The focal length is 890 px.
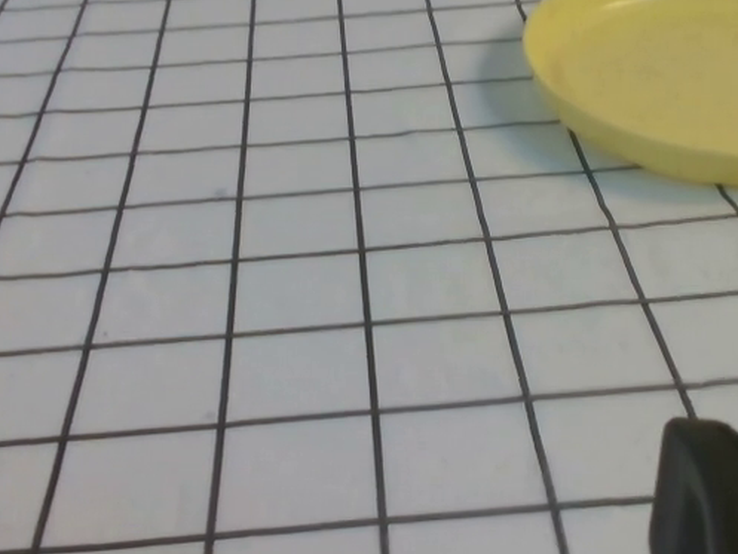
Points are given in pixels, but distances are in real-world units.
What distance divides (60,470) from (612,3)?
350 mm

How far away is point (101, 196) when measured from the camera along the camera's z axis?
37.7cm

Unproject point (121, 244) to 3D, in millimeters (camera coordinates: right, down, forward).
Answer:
(-96, -13, 352)

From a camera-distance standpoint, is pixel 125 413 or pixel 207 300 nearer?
pixel 125 413

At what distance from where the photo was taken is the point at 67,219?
0.37 metres

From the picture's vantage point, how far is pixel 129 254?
0.35 m

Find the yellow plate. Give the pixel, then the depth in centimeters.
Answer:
[717, 70], 41.8 centimeters

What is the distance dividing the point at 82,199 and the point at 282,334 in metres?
0.12

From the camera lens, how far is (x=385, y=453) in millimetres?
265

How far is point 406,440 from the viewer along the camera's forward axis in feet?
0.88

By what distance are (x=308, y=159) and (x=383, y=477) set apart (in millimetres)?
172

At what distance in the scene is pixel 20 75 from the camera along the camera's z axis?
1.527 ft

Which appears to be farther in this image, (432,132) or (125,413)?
(432,132)

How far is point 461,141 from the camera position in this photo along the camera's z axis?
15.42 inches

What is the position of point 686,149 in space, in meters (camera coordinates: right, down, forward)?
(0.120, -0.048, 0.340)

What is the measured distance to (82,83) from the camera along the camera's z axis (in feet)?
1.49

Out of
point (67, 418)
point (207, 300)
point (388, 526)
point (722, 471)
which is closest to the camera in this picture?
point (722, 471)

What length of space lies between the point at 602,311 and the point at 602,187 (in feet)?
0.24
